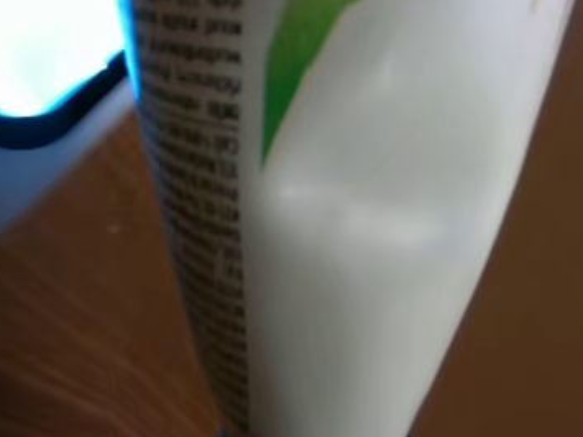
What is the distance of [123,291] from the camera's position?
217mm

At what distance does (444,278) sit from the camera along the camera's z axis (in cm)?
7.4

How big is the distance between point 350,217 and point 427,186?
0.011 meters

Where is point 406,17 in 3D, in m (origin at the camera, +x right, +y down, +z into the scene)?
(0.013, -0.023, 0.060)

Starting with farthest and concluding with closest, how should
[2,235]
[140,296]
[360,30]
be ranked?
[140,296] > [2,235] > [360,30]

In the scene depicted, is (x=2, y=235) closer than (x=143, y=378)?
Yes

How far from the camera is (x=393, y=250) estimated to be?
0.071m

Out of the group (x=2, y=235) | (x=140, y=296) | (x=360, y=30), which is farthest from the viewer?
(x=140, y=296)

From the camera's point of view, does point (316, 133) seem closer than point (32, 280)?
Yes

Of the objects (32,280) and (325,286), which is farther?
(32,280)

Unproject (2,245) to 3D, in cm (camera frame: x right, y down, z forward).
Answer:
(-9.1, 0.9, 17.2)

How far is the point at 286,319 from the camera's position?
7.0 centimetres

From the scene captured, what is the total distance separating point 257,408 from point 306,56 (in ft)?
0.150

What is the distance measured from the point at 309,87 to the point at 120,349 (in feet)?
0.597

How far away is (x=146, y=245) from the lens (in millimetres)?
228

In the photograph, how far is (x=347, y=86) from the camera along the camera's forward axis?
6.3cm

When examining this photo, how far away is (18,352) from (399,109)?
16.3cm

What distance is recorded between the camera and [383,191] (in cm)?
6.9

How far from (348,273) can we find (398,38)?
0.030 meters

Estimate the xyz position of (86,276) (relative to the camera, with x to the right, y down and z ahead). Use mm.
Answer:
(-76, 22, 201)

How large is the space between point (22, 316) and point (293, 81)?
15.3cm

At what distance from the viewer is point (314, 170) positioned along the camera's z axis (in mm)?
66

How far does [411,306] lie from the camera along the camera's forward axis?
0.243 feet
